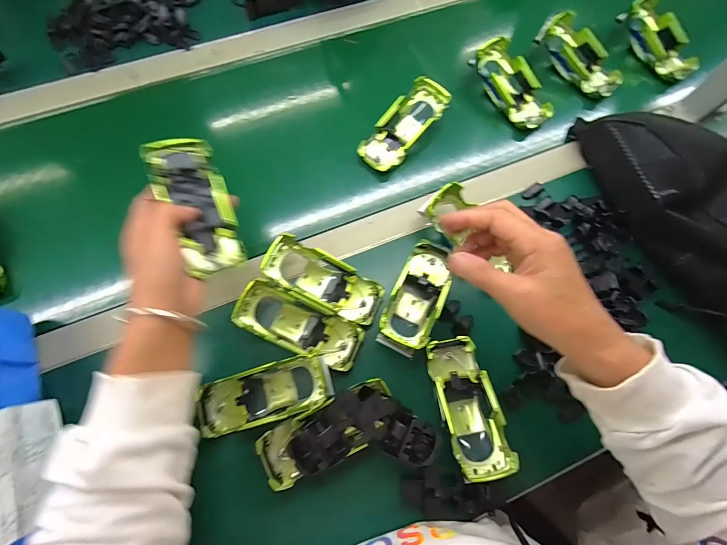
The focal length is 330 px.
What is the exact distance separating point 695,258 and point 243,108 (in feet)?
2.22

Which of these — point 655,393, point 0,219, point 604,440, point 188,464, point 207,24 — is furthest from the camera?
point 207,24

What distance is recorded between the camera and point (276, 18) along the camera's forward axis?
529mm

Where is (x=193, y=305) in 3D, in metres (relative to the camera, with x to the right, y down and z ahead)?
(-0.150, 0.029, 0.297)

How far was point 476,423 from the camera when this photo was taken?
344 millimetres

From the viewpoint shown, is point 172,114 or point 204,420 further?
point 172,114

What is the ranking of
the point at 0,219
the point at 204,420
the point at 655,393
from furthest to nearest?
1. the point at 0,219
2. the point at 204,420
3. the point at 655,393

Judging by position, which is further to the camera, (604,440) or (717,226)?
(717,226)

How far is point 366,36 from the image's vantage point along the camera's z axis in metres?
0.54

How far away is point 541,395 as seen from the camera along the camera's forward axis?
0.36 m

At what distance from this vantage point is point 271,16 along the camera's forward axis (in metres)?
0.53

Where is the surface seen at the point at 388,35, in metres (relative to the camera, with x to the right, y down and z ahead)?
(0.041, -0.382, 0.539)

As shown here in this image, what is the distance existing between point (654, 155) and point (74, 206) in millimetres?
777

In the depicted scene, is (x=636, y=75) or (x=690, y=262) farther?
(x=636, y=75)

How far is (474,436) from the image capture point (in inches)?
13.02

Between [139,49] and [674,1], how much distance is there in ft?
6.07

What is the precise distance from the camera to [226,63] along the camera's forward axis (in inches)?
19.84

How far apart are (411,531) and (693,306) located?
39.6cm

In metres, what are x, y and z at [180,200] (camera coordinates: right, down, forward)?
(-0.173, -0.068, 0.316)

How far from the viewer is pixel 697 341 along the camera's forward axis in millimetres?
386

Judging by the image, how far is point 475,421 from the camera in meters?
0.35

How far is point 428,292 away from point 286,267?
168mm

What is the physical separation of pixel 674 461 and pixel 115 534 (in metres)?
0.39
